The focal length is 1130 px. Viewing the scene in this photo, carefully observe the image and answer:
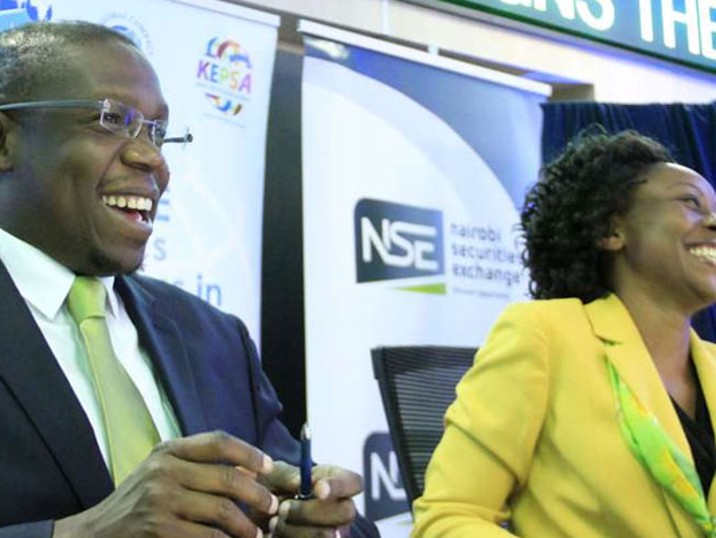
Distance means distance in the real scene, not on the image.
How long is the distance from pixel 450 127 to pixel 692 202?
58.1 inches

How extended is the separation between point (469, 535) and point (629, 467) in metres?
0.28

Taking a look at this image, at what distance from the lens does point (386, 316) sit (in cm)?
325

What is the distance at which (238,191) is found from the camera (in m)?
2.96

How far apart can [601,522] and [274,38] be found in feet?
5.90

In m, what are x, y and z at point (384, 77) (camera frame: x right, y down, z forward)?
(0.08, -0.57, 3.39)

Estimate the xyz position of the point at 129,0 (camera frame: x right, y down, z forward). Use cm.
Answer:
(-57, -66, 278)

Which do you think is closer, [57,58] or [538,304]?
[57,58]

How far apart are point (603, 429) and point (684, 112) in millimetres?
2152

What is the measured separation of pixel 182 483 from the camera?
103cm

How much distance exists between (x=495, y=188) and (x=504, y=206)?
65 millimetres

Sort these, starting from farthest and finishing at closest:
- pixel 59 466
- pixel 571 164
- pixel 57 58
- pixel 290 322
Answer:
pixel 290 322 > pixel 571 164 > pixel 57 58 > pixel 59 466

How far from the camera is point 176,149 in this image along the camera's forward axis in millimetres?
2772

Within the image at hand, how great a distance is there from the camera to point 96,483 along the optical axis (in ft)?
3.86

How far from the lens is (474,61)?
3771mm

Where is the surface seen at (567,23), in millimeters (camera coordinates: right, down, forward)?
(631, -739, 3415)

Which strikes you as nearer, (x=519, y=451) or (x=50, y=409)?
(x=50, y=409)

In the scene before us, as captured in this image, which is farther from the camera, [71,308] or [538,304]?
[538,304]

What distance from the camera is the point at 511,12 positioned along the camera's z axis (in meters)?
3.37

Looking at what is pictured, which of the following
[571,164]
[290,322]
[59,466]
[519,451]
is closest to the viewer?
[59,466]

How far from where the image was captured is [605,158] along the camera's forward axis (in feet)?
7.42

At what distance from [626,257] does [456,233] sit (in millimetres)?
1358

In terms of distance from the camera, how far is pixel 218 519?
1.04 m
